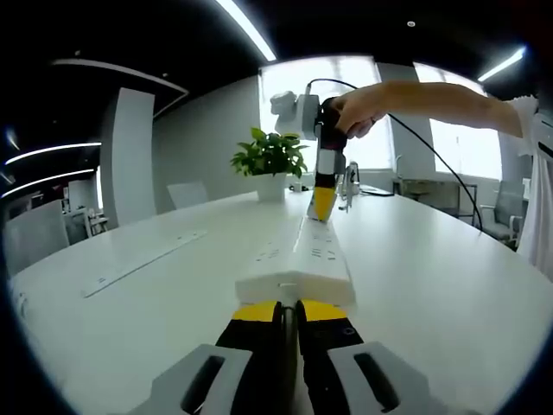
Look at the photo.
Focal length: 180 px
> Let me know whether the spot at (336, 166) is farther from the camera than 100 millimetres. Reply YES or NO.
YES
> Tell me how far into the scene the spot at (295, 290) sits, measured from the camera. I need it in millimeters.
Approximately 118 millimetres.
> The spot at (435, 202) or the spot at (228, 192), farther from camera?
The spot at (228, 192) is more distant.
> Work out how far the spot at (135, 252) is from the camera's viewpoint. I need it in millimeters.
275 millimetres, roughly.
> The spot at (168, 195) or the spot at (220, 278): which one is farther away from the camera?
The spot at (168, 195).
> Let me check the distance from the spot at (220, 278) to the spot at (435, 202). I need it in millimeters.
Straight line: 2686 millimetres.
